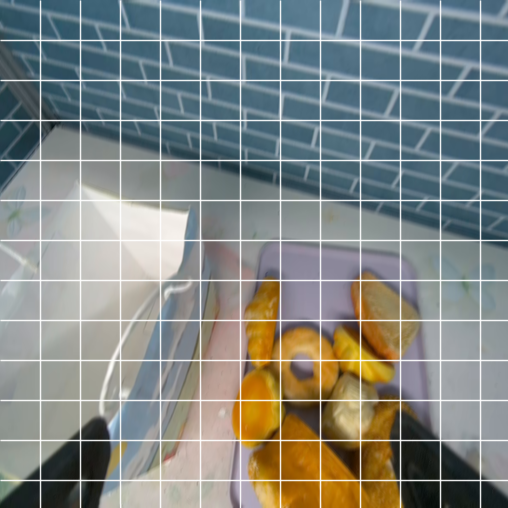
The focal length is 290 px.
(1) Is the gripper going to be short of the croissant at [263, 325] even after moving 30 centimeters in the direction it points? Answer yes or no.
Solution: no
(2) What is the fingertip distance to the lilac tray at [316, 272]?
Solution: 43.0 centimeters
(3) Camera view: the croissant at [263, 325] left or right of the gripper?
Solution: right
